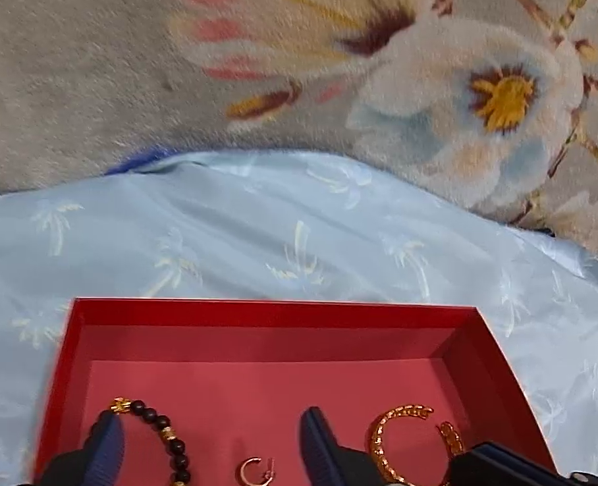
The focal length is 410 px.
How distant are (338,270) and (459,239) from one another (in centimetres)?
12.0

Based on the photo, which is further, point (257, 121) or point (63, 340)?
point (257, 121)

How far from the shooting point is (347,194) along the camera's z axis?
31.2cm

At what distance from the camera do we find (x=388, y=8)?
0.242 m

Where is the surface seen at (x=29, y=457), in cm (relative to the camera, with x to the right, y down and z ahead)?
(-12.9, 10.3, 14.5)

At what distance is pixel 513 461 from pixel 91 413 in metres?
0.195

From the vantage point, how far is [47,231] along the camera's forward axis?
25.2 cm

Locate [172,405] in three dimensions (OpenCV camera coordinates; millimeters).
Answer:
(-65, 85, 192)

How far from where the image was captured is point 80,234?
0.840ft

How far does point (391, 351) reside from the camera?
250 mm

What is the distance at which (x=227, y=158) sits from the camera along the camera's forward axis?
1.003 ft

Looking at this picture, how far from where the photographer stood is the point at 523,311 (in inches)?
11.57

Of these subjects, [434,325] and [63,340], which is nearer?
[63,340]

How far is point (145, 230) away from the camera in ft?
0.876

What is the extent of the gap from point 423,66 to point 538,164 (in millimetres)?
167

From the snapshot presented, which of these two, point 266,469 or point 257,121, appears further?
point 257,121

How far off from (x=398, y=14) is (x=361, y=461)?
27.0 cm

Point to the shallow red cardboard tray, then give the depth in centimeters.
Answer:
(262, 315), 21.0 centimeters
